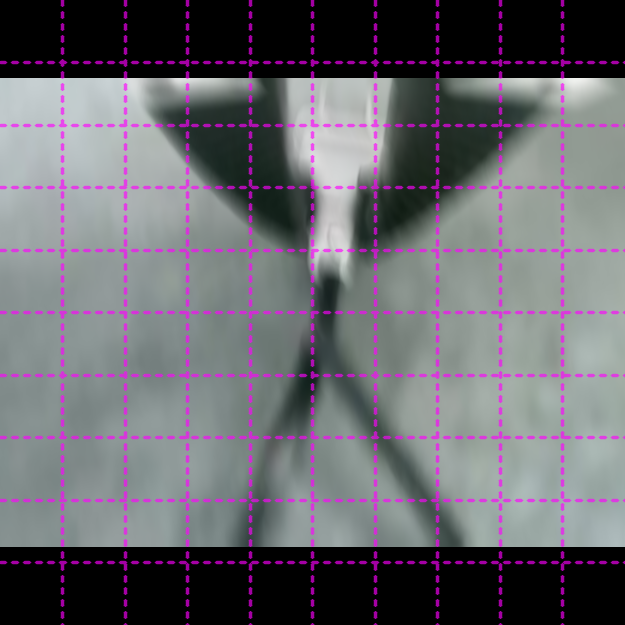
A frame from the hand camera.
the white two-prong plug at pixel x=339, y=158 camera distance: 5in
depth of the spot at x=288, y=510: 4in
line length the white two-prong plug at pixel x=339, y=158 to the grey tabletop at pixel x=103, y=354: 3in
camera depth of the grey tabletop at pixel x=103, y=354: 5in
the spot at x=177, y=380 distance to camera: 5in
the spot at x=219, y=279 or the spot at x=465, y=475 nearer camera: the spot at x=465, y=475
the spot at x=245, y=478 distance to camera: 4in
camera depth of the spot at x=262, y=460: 4in
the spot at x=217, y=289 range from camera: 5in
